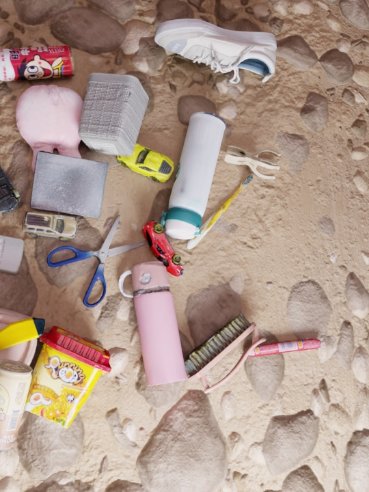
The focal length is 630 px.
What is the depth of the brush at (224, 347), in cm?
104.2
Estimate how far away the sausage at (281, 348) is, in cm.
108.8
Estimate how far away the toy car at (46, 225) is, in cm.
103.9
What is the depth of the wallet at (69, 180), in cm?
105.3
